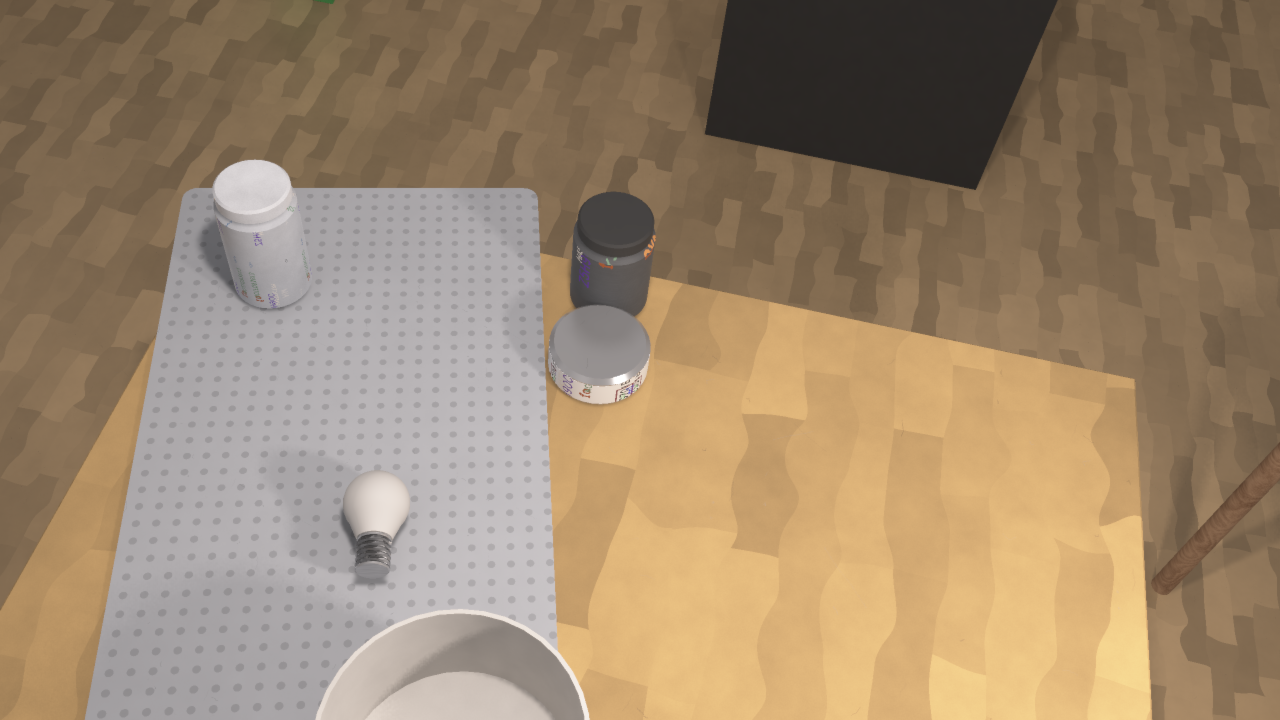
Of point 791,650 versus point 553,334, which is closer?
point 791,650

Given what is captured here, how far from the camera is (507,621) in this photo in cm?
80.6

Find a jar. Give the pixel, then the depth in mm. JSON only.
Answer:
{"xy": [262, 233], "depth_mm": 979}

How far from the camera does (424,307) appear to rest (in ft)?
3.524

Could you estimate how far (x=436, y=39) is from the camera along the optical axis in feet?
7.386

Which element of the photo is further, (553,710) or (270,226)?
(270,226)

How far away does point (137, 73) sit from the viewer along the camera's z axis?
6.996ft

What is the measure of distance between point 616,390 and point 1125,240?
1.390m

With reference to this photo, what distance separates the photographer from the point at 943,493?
39.74 inches

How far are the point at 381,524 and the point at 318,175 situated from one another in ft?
4.092

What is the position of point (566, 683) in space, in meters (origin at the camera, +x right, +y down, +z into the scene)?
(-0.048, 0.210, 0.802)

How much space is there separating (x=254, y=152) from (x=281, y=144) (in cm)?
4.6

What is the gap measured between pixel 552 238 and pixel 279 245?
3.305 ft

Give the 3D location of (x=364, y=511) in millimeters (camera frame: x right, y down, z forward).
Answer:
(-202, 111, 904)

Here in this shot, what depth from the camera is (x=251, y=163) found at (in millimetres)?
992

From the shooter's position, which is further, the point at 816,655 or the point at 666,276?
the point at 666,276

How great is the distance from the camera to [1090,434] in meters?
1.058

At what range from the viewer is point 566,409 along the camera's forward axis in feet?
3.369
